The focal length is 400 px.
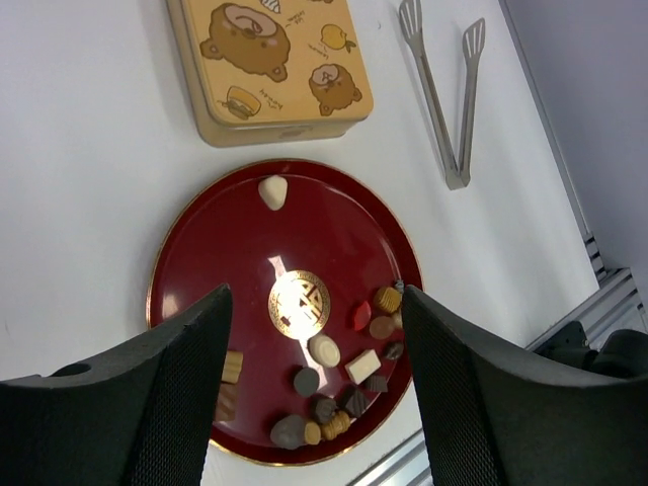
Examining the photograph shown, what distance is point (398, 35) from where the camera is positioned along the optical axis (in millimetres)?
550

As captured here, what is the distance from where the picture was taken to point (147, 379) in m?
0.075

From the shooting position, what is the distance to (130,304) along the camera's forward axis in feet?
1.129

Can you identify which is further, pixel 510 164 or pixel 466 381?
pixel 510 164

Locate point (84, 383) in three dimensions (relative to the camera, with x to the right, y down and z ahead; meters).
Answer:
(-0.038, 0.022, 0.062)

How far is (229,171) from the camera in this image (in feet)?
1.242

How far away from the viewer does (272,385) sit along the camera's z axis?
389mm

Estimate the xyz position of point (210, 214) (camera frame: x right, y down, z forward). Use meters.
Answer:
(-0.111, -0.030, 0.384)

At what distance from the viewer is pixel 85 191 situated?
34.0cm

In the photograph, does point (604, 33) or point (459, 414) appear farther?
point (604, 33)

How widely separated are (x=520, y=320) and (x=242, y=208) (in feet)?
1.433

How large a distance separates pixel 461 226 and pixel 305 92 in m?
0.290

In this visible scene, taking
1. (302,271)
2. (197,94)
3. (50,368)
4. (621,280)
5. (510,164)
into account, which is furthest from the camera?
(621,280)

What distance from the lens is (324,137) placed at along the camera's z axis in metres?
0.456

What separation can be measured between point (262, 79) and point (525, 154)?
1.560 ft

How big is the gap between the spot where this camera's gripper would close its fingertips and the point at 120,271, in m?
0.262

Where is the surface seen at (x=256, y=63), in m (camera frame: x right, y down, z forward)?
(-0.064, -0.170, 0.369)

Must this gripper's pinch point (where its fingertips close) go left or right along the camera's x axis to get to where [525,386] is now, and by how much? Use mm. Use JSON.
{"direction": "right", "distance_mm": 34}

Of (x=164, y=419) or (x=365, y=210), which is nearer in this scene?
(x=164, y=419)

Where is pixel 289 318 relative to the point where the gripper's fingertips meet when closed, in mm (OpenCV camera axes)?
(-33, 57, 258)

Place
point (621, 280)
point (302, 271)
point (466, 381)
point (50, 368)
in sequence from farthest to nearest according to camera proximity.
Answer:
point (621, 280), point (302, 271), point (50, 368), point (466, 381)

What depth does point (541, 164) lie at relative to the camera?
66.2 cm

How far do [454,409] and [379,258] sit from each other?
1.259 feet

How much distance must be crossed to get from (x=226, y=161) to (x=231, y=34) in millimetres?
117

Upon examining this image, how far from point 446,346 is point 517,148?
63.8 centimetres

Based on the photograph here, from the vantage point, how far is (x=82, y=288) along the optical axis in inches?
12.96

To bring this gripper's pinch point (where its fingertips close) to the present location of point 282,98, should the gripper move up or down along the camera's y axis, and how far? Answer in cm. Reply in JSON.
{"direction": "up", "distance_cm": 15.7}
